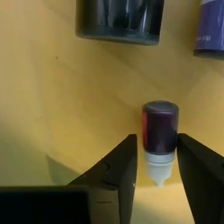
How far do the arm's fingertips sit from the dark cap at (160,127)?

It's 1.4 centimetres.

